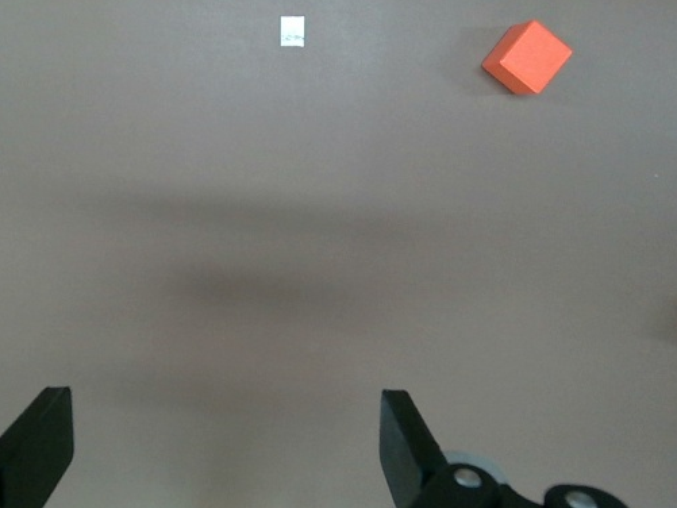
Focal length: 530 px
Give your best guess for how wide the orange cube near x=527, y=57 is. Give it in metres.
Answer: around 0.062 m
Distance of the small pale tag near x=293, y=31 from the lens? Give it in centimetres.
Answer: around 53.1 cm
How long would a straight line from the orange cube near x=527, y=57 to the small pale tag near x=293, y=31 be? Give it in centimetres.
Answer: around 22.4 cm
